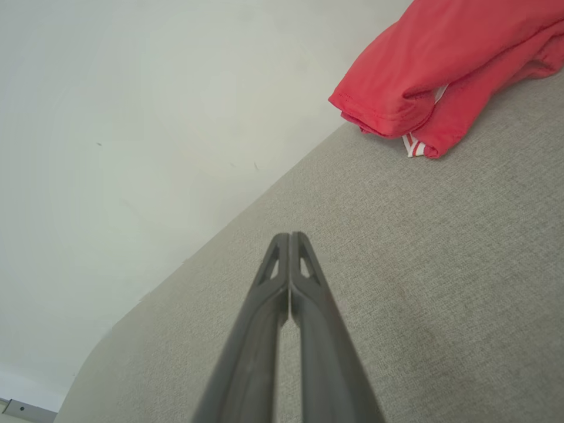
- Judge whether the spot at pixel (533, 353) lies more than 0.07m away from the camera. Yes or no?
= yes
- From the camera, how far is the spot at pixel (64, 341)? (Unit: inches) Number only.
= 34.0
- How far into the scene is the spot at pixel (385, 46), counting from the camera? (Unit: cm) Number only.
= 29.1
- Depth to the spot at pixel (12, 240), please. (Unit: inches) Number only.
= 27.6
